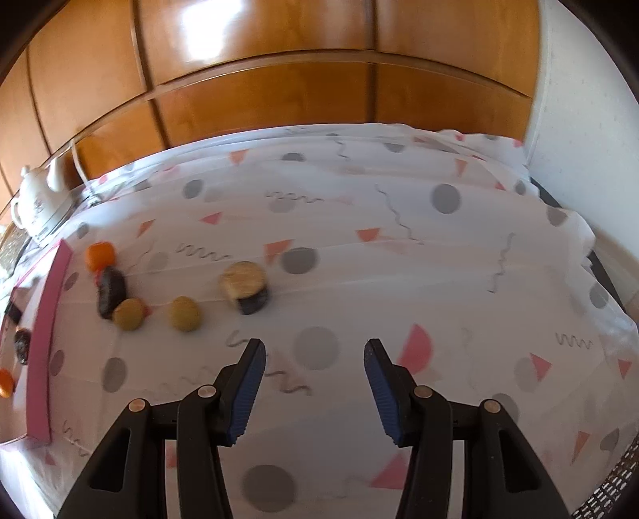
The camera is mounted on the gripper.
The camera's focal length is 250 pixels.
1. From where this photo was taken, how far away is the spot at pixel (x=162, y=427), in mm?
Its depth is about 59 millimetres.
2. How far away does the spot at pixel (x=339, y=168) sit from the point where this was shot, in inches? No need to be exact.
Approximately 11 inches.
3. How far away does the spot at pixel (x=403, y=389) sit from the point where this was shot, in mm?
76 millimetres from the camera.
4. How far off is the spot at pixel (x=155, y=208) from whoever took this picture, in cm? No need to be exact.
Its depth is about 28 centimetres.
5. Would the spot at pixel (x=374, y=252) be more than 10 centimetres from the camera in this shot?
Yep.
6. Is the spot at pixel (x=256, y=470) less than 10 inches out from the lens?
Yep.
